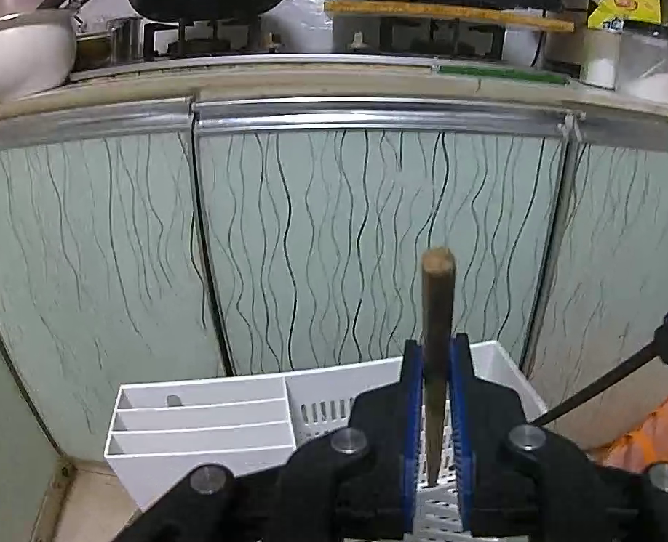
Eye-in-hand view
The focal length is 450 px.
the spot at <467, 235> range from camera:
54.5 centimeters
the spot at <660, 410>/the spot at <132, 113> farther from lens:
the spot at <660, 410>
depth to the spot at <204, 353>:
63.5 centimeters
